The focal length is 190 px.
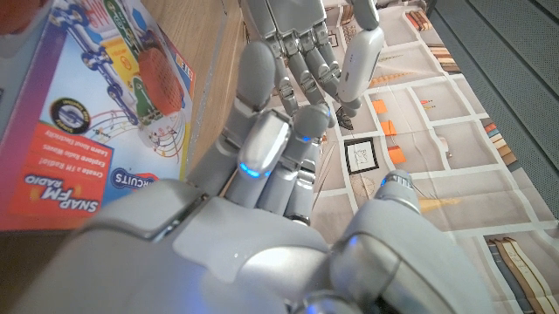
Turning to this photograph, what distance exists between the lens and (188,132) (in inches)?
10.74

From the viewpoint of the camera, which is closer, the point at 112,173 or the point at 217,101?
the point at 112,173

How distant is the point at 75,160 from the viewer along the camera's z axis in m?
0.137

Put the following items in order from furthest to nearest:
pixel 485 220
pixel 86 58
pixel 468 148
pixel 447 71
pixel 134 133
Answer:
pixel 447 71
pixel 468 148
pixel 485 220
pixel 134 133
pixel 86 58

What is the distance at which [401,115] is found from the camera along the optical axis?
685 mm

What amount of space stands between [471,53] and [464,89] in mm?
1210

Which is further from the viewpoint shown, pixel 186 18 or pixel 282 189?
pixel 186 18

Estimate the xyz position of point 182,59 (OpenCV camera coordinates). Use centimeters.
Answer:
(-14.2, -13.6, 27.4)

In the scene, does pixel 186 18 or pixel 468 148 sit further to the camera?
pixel 468 148

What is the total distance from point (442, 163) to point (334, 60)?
0.558 m

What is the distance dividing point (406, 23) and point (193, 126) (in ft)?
3.418

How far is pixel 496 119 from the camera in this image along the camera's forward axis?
4.240ft

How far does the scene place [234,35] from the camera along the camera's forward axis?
71.9 cm

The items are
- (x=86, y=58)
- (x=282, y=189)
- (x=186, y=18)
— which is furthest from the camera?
(x=186, y=18)

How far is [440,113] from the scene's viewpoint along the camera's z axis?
66.7 centimetres

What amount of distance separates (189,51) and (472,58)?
1.999 m

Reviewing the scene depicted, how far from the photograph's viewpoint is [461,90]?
2.289ft

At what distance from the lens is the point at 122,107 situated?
0.579 ft

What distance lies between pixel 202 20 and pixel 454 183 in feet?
2.611

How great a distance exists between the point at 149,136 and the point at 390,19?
1136 mm

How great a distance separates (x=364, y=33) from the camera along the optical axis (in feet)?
0.528

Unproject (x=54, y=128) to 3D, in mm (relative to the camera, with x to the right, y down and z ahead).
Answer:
(-149, -21, 126)

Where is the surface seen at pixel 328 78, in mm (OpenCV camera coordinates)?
(56, -96, 238)
